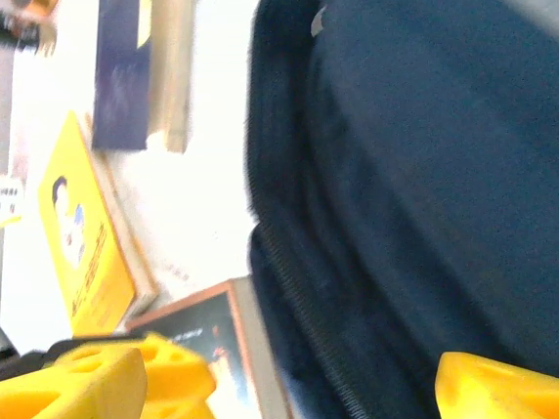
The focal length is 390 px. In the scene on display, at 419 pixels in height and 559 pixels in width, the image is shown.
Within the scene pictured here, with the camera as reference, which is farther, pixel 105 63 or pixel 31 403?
pixel 105 63

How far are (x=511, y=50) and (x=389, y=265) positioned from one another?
0.229 ft

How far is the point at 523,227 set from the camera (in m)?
0.089

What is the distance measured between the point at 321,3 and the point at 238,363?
0.596 ft

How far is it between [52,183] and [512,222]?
440mm

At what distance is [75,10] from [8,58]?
10.19 inches

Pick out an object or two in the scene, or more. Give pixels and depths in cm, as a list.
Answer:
- navy book [121, 72]: 31.5 cm
- backpack [446, 180]: 10.2 cm

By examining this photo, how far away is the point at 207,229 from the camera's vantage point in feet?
0.867

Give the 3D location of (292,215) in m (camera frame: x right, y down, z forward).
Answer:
(0.005, 0.002, 0.145)

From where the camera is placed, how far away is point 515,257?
8.9cm

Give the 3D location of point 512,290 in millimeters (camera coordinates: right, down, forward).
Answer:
(55, 19, 89)

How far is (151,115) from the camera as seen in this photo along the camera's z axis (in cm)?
27.3

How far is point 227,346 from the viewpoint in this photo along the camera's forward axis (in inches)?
8.71

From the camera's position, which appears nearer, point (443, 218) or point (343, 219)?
point (443, 218)

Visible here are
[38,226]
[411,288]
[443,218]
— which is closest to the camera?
[443,218]

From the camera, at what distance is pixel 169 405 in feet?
0.438

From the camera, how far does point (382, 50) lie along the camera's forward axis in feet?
0.394

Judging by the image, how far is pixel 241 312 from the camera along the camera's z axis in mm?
216
